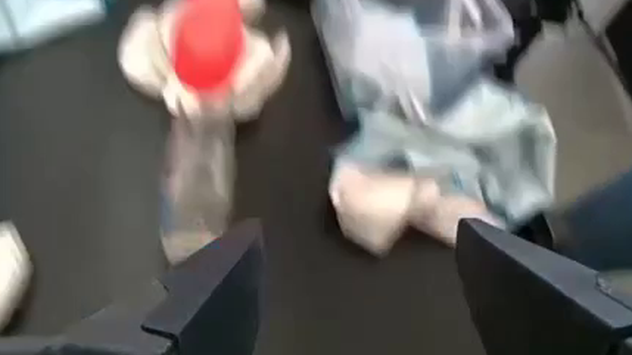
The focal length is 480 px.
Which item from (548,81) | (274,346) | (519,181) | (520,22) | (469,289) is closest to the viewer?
(469,289)

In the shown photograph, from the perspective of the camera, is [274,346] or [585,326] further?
[274,346]

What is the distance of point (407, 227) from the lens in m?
0.533

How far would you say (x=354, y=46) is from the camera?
20.55 inches

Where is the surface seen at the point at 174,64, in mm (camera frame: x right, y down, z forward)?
(-73, -59, 246)

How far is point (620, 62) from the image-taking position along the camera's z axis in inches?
88.25

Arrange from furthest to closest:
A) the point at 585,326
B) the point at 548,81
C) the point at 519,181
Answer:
the point at 548,81
the point at 519,181
the point at 585,326

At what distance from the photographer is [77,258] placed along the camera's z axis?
1.411 feet

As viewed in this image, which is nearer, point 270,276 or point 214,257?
point 214,257

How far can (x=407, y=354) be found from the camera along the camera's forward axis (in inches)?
17.84

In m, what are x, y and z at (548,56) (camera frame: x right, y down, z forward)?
(1.093, -0.567, 2.206)

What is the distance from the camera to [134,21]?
1.986 ft

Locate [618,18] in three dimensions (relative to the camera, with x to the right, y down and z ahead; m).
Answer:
(1.476, -0.777, 2.278)

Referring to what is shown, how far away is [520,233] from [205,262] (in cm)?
53.5

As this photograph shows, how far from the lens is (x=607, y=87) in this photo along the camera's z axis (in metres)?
2.188

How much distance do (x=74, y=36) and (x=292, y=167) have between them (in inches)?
12.17

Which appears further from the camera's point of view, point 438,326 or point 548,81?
point 548,81

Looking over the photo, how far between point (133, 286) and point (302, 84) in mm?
323

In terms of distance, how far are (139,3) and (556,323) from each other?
66.4 centimetres

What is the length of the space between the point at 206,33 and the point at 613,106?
2353mm

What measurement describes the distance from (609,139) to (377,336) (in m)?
1.953

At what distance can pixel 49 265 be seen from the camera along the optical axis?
1.381ft

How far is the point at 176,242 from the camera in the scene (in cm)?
38.5
